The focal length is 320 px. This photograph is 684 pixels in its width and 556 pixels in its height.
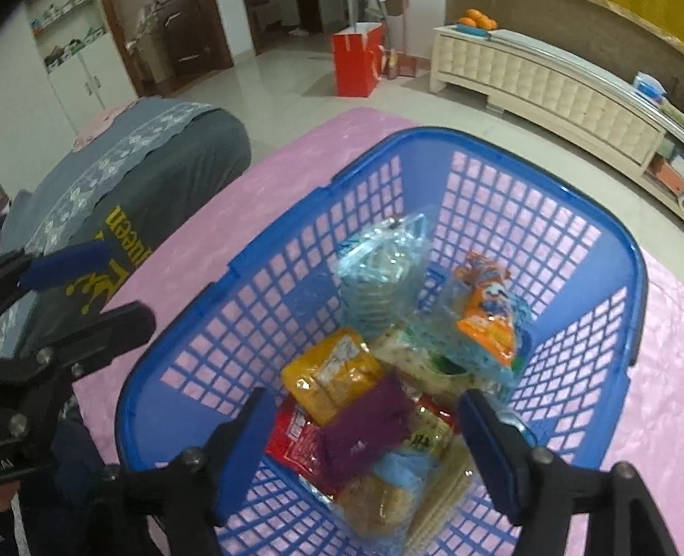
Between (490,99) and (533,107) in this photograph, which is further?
(490,99)

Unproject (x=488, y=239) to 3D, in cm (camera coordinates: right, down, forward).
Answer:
(10.7, -3.1, 21.3)

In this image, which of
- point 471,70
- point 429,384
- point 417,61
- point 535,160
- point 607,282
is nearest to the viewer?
point 607,282

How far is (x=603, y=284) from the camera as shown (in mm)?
140

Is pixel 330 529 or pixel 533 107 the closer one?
pixel 330 529

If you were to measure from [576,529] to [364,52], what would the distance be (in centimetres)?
162.4

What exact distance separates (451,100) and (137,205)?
143.8 centimetres

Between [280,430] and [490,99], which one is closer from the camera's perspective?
[280,430]

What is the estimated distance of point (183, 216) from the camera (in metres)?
0.569

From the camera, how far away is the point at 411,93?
1380mm

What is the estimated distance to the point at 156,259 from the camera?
324 millimetres

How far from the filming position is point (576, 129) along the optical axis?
98.0cm

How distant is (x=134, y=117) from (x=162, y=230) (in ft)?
1.555

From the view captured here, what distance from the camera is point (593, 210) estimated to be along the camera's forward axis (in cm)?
13.8

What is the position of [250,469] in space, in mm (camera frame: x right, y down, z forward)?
(-30, 59, 82)

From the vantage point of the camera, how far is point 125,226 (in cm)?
47.6

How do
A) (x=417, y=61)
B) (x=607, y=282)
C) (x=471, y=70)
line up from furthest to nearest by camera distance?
(x=417, y=61)
(x=471, y=70)
(x=607, y=282)

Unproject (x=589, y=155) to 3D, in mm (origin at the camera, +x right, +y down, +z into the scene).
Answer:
(1122, -615, 1036)

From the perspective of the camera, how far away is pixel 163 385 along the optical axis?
0.122 m

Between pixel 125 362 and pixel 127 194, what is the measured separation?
0.369 meters

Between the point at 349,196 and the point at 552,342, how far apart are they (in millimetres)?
171

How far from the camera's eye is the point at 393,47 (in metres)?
1.523

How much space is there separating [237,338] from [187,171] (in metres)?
0.513
